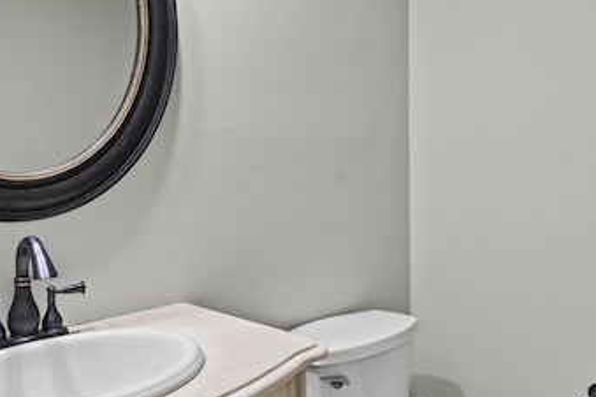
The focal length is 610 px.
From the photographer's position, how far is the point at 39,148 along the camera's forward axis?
45.7 inches

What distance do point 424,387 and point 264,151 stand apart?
103cm

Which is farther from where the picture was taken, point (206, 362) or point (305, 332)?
point (305, 332)

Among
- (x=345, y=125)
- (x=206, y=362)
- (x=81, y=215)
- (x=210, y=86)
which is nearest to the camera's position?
(x=206, y=362)

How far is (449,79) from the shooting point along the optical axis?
194cm

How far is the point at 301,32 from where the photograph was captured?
5.48 ft

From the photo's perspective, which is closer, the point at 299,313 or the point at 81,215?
the point at 81,215

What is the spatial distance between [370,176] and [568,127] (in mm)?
572

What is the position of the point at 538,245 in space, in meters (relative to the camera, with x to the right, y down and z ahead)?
(0.68, 0.13, 1.78)

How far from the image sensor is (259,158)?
1574 millimetres

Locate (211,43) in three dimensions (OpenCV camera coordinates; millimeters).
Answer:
(-212, -381, 1451)

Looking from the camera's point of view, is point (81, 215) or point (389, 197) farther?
point (389, 197)

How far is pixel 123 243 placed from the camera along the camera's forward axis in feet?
4.26

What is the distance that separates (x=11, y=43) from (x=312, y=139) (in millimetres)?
845

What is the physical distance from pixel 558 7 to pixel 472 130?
1.38ft

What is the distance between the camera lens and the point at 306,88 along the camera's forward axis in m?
1.69

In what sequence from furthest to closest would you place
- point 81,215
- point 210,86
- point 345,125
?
point 345,125 > point 210,86 > point 81,215

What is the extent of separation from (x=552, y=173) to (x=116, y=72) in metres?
1.21

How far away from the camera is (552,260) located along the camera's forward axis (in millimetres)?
1753

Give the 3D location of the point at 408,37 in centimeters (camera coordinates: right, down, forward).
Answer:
(37, -54, 203)

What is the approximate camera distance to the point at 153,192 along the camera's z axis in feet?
4.43

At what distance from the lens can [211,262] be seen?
58.1 inches

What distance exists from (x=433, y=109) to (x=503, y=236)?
0.46 meters
